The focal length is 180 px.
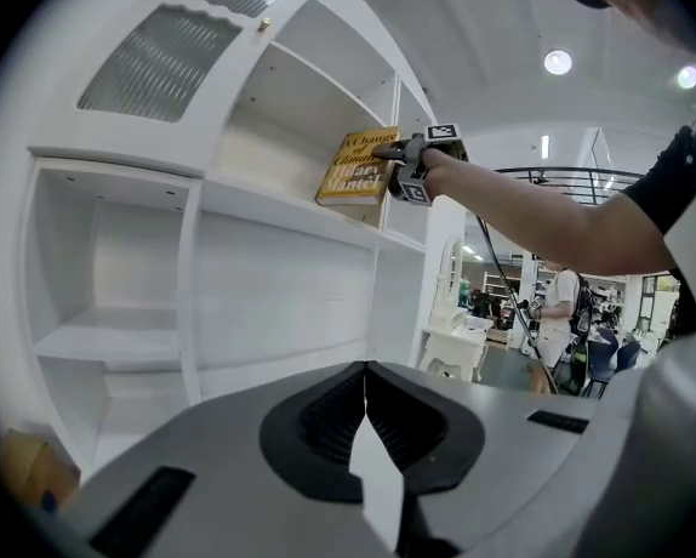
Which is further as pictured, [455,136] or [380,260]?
[380,260]

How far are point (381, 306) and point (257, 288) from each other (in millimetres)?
528

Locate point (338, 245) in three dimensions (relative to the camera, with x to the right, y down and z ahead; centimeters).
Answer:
(-3.6, -12.9, 70.1)

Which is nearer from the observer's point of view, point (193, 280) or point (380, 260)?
point (193, 280)

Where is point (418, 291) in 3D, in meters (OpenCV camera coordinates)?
(0.282, 0.052, 0.695)

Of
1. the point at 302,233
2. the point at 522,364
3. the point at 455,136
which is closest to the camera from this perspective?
the point at 455,136

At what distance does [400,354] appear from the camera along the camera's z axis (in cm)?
74.4

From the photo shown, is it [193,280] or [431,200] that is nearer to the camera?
[431,200]

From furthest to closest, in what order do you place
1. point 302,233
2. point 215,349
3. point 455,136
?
point 302,233 > point 215,349 > point 455,136

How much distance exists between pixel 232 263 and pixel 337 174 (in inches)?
14.41

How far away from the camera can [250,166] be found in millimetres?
440

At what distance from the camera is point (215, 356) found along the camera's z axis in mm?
444

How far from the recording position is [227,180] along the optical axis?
23.3 cm

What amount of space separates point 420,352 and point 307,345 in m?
1.107

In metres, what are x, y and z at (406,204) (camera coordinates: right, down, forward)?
(0.250, -0.322, 0.725)

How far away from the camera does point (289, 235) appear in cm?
56.2

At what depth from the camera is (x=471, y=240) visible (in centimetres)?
472.2

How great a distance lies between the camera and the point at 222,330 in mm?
458

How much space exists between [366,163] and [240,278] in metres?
0.447

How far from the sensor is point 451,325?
4.584 feet

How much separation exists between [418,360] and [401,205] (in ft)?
4.120

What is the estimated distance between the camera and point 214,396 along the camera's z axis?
1.393 ft

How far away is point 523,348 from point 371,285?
455.2 cm
